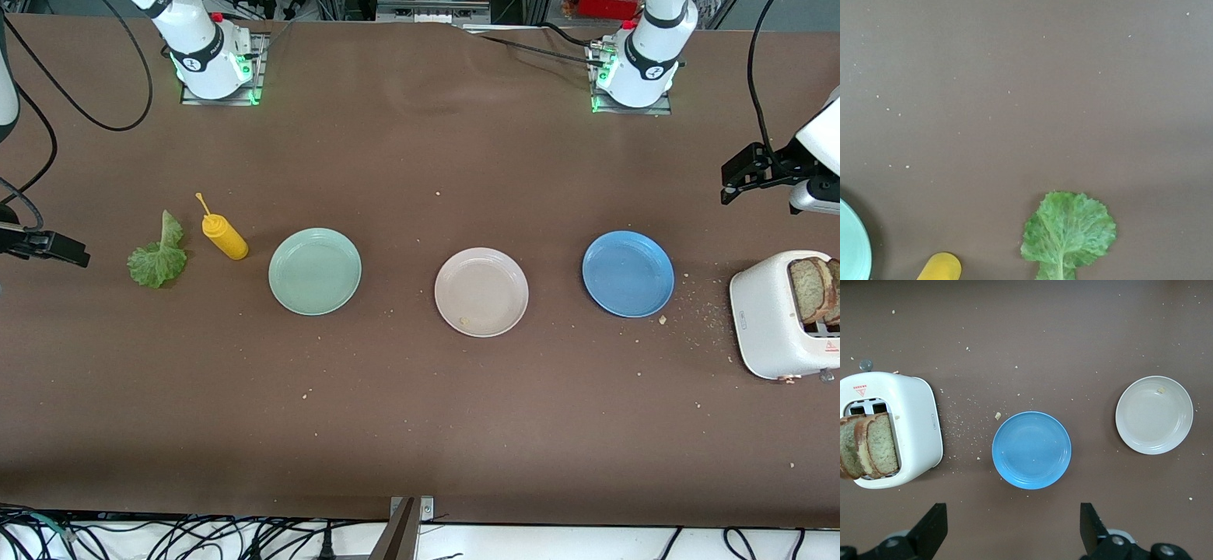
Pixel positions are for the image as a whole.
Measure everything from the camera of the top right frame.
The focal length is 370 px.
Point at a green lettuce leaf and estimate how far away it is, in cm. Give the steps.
Location: (1065, 237)
Endpoints: (1023, 230), (1088, 265)
Size in pixels = √((1088 − 1023)² + (265 − 230)²) = 74 px
Actual size ≈ 9.8 cm
Depth = focal length × actual size / size in pixels = 370 × 9.8 / 74 = 49.0 cm
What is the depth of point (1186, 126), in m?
0.46
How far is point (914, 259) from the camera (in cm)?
50.2
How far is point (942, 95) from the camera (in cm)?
45.7
